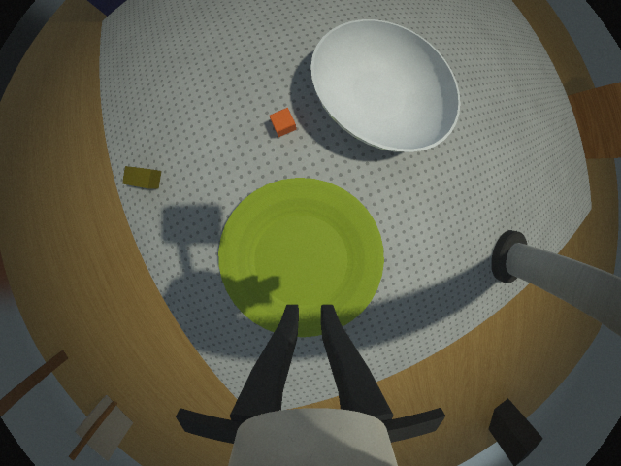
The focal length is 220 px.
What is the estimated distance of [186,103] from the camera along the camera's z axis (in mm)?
239

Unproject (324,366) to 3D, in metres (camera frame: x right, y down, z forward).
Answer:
(0.022, 0.204, 0.302)

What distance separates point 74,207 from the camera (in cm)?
87.8

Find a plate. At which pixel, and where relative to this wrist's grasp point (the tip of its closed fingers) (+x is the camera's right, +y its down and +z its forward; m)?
(301,253), offset (-0.010, -0.035, 0.110)

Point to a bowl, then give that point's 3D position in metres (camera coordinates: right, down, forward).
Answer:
(385, 85), at (0.098, -0.191, 0.237)

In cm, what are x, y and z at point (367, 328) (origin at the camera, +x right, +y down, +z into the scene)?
(8.1, 13.6, 29.2)

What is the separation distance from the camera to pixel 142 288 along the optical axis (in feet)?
3.15

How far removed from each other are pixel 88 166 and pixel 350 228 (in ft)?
5.15

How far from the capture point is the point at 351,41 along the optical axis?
204mm

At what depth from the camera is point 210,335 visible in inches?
11.46

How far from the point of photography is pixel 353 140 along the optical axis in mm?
253

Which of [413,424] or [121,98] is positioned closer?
[413,424]

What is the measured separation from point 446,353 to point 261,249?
1.39 m

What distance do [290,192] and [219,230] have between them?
103 mm

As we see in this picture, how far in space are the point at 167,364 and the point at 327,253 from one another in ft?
4.76

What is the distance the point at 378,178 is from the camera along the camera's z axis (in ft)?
0.85

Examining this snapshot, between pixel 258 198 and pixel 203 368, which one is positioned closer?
pixel 258 198

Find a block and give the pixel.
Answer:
[142, 177]

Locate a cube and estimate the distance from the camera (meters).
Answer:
[282,121], 0.226 meters

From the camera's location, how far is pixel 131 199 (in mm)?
257

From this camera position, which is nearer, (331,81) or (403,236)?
(331,81)
